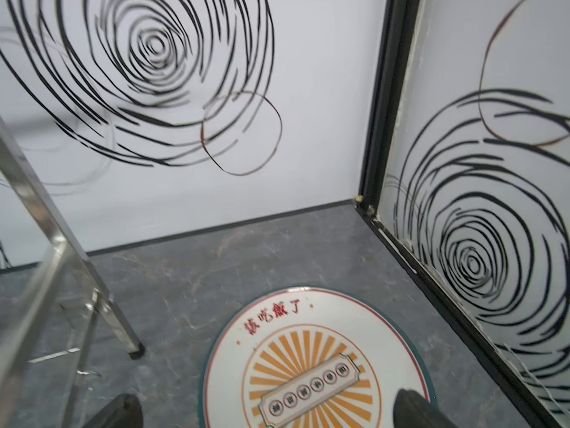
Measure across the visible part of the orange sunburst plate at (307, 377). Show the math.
Real size: about 19.6 cm
Opposite edges: (201, 392), (432, 392)
Size in pixels = 432 - 201 = 231 px
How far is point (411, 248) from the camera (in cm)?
44.6
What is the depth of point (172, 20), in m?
0.335
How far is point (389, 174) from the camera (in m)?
0.469
